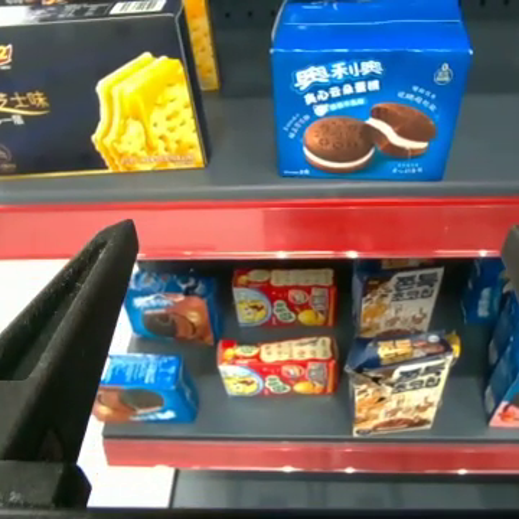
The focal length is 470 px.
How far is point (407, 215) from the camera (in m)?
0.308
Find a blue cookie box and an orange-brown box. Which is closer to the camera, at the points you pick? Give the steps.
Blue cookie box: at (156, 374), depth ≈ 57.6 cm
Orange-brown box: at (284, 296), depth ≈ 68.4 cm
Depths: 57.6 < 68.4
Answer: blue cookie box
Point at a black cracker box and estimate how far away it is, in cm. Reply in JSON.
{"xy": [69, 87], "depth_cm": 29.2}
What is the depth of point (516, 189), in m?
0.303
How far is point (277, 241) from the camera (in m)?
0.321
